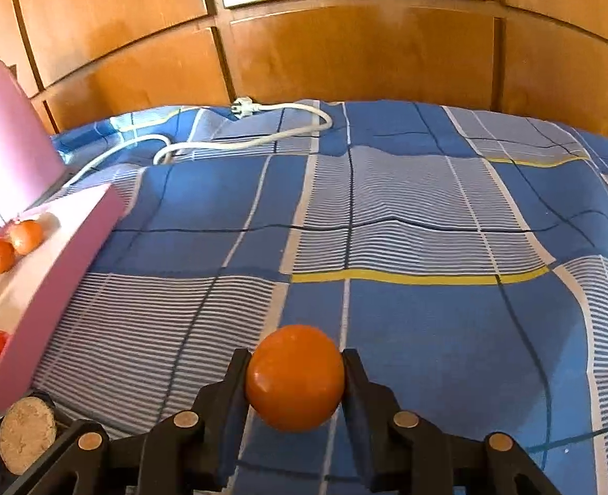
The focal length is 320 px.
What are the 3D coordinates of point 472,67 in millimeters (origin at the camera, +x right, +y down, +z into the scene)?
(239, -259, 362)

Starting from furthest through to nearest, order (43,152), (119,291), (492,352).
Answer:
(43,152)
(119,291)
(492,352)

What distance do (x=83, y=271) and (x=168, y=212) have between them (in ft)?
0.300

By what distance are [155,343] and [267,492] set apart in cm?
10.2

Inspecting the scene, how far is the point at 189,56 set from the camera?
0.398 m

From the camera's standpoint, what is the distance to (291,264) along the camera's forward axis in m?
0.199

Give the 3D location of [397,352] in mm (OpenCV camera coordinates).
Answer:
(45, 49, 143)

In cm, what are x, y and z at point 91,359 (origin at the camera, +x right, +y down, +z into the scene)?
(-12.6, 6.4, 15.3)

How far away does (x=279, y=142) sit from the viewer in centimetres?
32.9

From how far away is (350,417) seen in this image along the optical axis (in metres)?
0.090

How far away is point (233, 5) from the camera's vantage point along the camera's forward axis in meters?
0.345

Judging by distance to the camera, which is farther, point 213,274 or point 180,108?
point 180,108

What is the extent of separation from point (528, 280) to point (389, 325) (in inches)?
3.80

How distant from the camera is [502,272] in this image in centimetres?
17.2

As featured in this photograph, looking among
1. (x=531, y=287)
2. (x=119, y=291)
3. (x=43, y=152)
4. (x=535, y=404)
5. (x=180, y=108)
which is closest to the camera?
(x=535, y=404)

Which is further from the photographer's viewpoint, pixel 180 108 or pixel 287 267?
pixel 180 108

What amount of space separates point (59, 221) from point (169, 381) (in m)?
0.258

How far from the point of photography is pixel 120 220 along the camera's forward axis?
268 millimetres

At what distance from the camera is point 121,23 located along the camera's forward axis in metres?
0.353

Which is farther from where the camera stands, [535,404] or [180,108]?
[180,108]

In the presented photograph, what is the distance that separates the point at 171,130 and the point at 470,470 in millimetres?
494

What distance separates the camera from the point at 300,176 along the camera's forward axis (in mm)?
276
